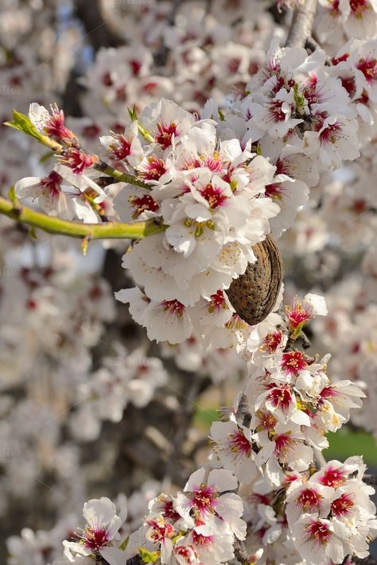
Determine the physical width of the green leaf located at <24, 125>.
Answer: 0.6cm.
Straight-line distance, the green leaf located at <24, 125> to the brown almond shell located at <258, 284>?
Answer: 10.8cm.
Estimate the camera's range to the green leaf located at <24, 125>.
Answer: 39.0cm.
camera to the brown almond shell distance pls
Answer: 40.8cm.
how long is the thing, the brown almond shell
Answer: 3.4cm.
